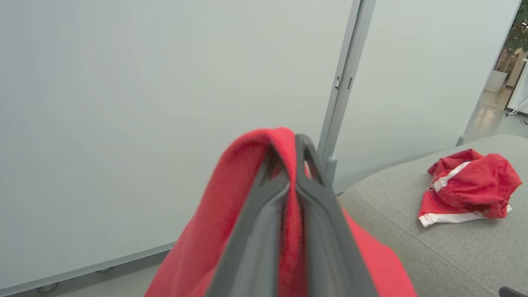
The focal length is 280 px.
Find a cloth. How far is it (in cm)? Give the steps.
Location: (472, 187)
Opposite edges: (463, 151), (472, 220)
Span in pixels = √((472 - 463)² + (220 - 151)²) = 70 px
Actual span ≈ 12.4 cm
Depth = focal length · actual span / span in pixels = 280 · 12.4 / 70 = 49.6 cm
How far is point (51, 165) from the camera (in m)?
0.46
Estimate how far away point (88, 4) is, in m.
0.40
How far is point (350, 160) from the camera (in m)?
0.98
